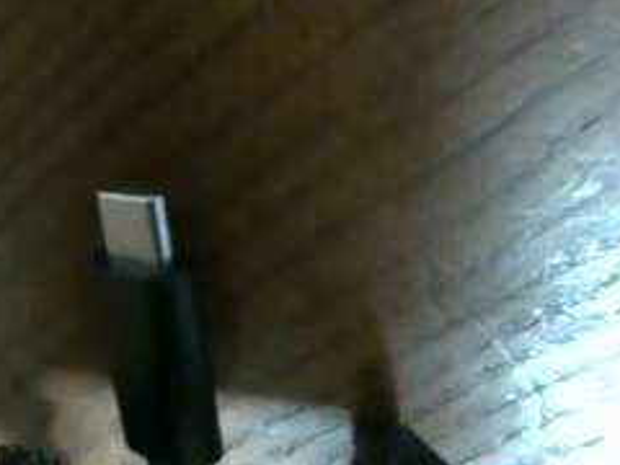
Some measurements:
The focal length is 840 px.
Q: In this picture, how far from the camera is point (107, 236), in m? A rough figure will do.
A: 0.08 meters
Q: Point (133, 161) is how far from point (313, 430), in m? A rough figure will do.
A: 0.04 meters
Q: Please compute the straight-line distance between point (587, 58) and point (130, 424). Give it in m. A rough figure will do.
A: 0.06 meters
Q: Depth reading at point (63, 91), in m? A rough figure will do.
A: 0.08 meters
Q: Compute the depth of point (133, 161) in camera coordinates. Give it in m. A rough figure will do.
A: 0.08 meters
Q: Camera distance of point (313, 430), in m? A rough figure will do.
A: 0.10 meters
